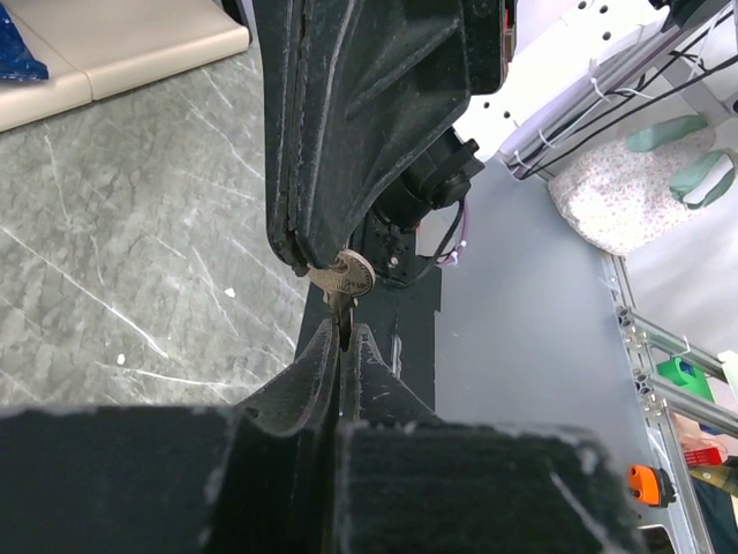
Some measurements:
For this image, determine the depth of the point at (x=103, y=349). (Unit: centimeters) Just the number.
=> 33.5
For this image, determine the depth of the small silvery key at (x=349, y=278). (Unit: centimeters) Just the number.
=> 11.7
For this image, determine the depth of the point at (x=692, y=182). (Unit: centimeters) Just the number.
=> 73.8
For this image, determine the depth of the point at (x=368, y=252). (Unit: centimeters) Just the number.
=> 50.9
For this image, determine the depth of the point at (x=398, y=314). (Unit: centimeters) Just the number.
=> 50.0
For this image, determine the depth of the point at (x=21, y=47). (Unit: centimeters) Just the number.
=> 35.2
